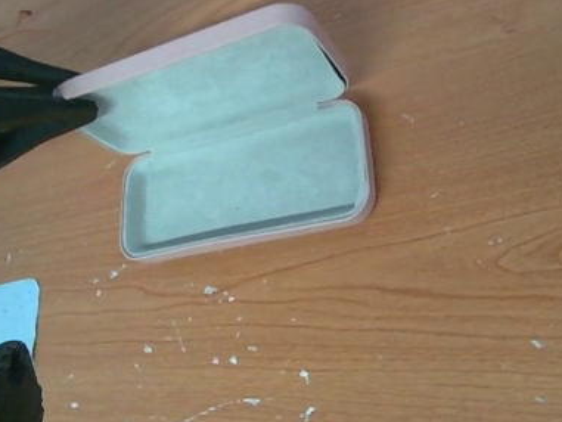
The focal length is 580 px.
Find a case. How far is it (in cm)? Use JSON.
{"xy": [254, 154], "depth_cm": 34.6}
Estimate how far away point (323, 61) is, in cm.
29.3
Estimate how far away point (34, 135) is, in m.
0.316
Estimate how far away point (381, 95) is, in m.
0.321
